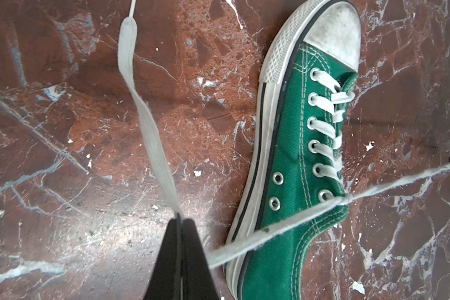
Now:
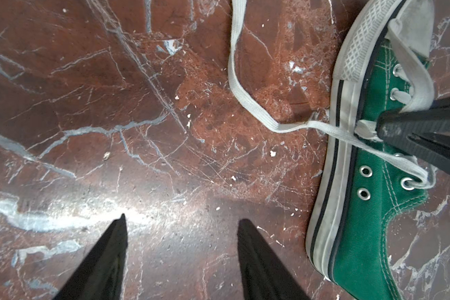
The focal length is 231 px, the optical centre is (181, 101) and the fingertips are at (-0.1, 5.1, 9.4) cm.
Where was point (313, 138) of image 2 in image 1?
[244, 148]
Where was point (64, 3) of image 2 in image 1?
out of view
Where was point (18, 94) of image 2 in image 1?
out of view
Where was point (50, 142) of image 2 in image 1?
out of view
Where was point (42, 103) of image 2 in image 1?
out of view
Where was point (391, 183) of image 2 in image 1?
[309, 196]
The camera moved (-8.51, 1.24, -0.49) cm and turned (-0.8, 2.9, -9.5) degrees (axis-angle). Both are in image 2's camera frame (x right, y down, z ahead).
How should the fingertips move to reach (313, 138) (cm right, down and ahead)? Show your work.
Same point in image 1: (244, 148)
Lens distortion: small
Without the rotation = (244, 148) rotated by (0.8, -2.9, 9.5) degrees = (223, 153)
Shift in x = 223 - 313 = -90 px
Pixels from centre = 223 - 181 = 42 px
Depth = (focal length * move right - pixels from centre * move ahead) / shift = (231 * (-8.51) - 42 * (-0.49)) / (-90) = (-1965.81 - (-20.58)) / (-90) = -1945.23 / (-90) = 21.6 cm
Right of the camera: about 12.4 cm
Down from the camera: about 3.3 cm
From the fingertips = (right, down, depth) - fingertips = (12.4, 3.3, 21.6) - (-0.1, 5.1, 9.4) = (12.5, -1.8, 12.2) cm
Is that point where the fingertips would close? no
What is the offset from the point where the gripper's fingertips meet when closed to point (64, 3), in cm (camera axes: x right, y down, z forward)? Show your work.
Same point in image 1: out of view, so can't triangulate
Estimated depth: about 12.9 cm
Right of the camera: about -6.6 cm
Down from the camera: about -5.1 cm
From the fingertips = (right, down, depth) - fingertips = (-6.6, -5.1, 12.9) - (-0.1, 5.1, 9.4) = (-6.5, -10.2, 3.5) cm
Is that point where the fingertips would close? no
